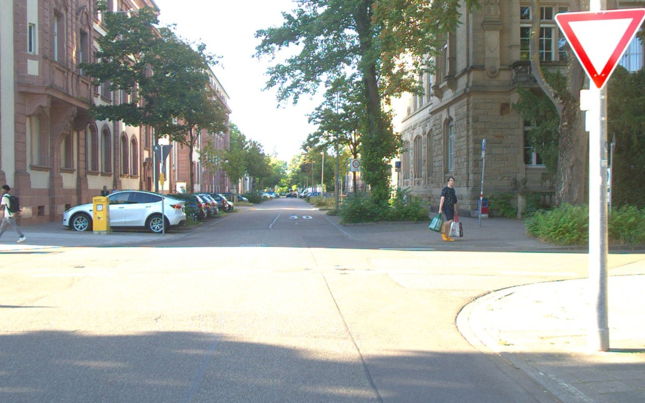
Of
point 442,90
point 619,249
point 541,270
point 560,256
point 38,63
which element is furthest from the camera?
point 442,90

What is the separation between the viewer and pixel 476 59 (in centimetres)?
3145

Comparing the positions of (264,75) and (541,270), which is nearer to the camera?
(541,270)

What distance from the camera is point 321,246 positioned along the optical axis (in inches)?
699

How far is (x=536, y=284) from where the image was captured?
1131 cm

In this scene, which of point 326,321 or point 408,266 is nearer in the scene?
point 326,321

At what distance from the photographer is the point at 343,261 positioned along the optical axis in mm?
14390

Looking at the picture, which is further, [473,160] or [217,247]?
[473,160]

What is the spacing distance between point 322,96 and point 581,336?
2790 centimetres

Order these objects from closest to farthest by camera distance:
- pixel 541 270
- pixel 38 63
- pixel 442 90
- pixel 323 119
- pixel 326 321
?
pixel 326 321 < pixel 541 270 < pixel 38 63 < pixel 442 90 < pixel 323 119

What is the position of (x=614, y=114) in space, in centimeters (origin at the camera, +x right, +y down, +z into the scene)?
(1070, -302, 2359)

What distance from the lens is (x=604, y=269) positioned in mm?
13268

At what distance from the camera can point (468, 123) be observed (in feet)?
105

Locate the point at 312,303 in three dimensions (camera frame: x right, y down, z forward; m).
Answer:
(-0.15, 1.35, 9.01)

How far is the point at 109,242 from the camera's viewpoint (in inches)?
816

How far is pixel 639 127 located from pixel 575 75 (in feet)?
12.9

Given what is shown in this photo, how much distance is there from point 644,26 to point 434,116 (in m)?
33.7

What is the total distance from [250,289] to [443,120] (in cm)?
2880

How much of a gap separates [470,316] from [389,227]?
61.1 ft

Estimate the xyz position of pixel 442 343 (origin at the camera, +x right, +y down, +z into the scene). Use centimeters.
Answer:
(124, 140, 669)

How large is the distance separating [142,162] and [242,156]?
84.5 feet

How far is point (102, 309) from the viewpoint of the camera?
8.68 metres

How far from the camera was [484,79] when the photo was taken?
103 ft
